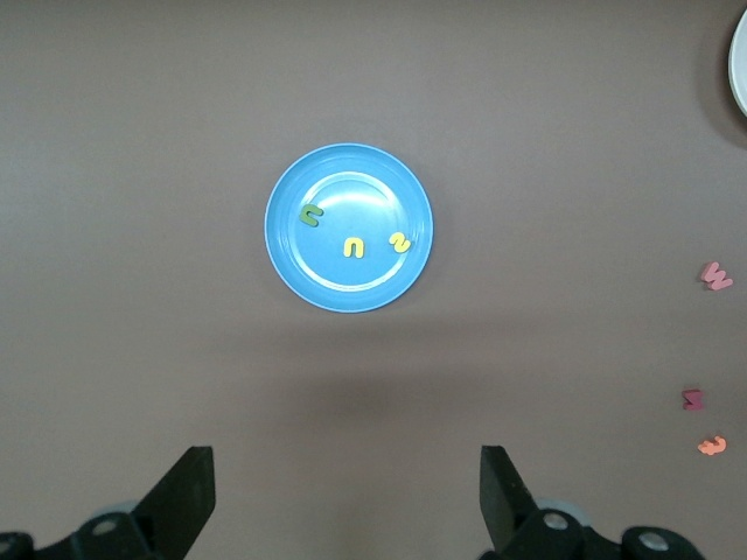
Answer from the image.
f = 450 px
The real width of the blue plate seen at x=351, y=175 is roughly twenty centimetres.
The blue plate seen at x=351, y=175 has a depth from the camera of fifty-four centimetres.
